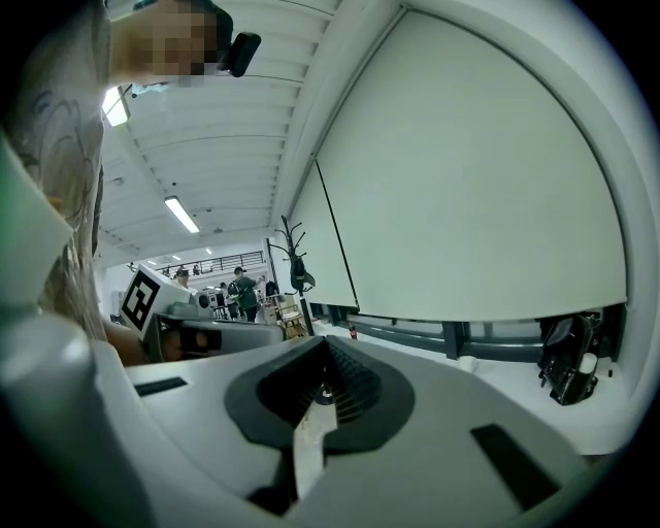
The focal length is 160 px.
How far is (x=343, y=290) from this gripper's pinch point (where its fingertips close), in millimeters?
1594

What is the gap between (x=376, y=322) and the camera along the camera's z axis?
1743 millimetres

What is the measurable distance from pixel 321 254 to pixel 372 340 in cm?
120.1

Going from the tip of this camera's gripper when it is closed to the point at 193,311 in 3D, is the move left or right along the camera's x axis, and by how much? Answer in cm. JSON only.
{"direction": "left", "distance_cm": 16.5}

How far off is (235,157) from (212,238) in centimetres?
254.2

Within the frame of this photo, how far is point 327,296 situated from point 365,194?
1430 mm

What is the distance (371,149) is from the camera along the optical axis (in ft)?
3.123

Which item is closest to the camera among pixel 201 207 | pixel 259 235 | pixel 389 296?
pixel 389 296

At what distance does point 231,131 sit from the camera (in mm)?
1295

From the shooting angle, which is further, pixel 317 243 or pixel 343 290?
pixel 317 243

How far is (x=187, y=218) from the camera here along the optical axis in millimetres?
1955

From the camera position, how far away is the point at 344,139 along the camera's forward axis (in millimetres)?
1173

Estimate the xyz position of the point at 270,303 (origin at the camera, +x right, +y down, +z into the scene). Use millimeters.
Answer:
(-1550, 1137, 3994)

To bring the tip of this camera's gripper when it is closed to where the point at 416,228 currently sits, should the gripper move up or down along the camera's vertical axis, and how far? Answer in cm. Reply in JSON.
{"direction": "up", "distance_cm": 24.3}

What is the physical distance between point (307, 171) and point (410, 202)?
1.634 meters

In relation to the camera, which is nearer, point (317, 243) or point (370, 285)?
point (370, 285)

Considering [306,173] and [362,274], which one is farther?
[306,173]

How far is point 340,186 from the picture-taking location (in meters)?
1.379

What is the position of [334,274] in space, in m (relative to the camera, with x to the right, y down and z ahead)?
(0.076, 0.153, 1.805)

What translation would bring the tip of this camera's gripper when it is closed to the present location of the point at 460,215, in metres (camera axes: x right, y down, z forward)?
(0.619, -0.269, 0.471)

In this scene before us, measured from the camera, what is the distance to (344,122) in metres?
1.116

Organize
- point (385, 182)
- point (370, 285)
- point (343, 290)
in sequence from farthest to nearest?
point (343, 290), point (370, 285), point (385, 182)

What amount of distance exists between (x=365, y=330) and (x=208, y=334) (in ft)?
5.844

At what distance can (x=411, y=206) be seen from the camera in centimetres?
80.4

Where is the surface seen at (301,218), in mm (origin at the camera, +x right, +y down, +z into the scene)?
(-434, -717, 2486)

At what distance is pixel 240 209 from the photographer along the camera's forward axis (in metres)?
2.848

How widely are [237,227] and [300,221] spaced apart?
1956 mm
